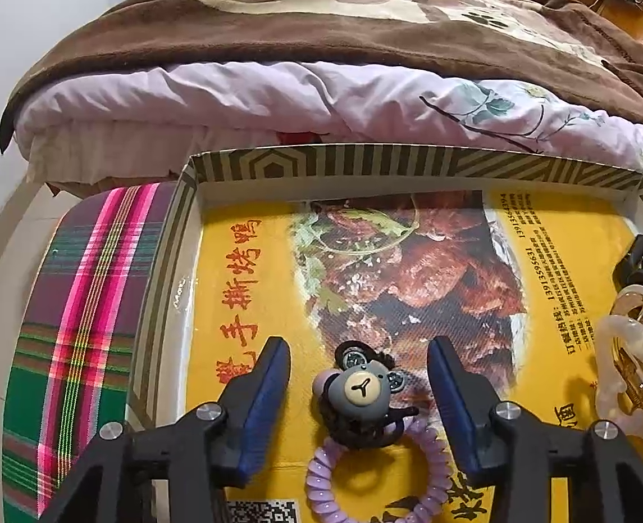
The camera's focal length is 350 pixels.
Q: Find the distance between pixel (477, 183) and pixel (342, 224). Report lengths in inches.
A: 3.5 inches
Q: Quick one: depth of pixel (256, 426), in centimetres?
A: 8.0 centimetres
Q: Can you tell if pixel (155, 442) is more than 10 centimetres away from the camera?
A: no
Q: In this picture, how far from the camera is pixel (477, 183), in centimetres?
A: 19.2 centimetres
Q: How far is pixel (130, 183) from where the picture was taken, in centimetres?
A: 47.8 centimetres
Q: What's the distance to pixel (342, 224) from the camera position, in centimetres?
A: 18.3 centimetres
